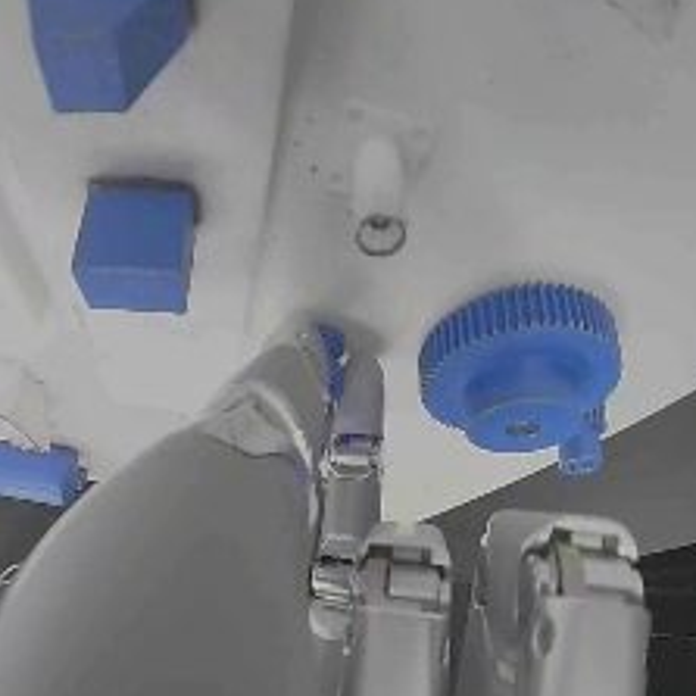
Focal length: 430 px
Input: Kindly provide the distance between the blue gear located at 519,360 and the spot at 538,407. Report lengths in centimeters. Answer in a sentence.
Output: The distance separating the blue gear located at 519,360 and the spot at 538,407 is roughly 1.1 centimeters.
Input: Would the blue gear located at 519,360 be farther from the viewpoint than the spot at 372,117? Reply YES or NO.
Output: YES
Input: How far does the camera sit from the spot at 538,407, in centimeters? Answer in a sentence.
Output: Looking through the camera, the spot at 538,407 is about 11.1 centimeters away.
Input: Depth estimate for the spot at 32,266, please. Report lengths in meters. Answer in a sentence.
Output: The spot at 32,266 has a depth from the camera of 0.097 meters.
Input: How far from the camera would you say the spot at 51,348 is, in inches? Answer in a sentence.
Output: The range from the camera to the spot at 51,348 is 5.0 inches.
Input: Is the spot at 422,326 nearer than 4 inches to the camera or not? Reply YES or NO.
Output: NO
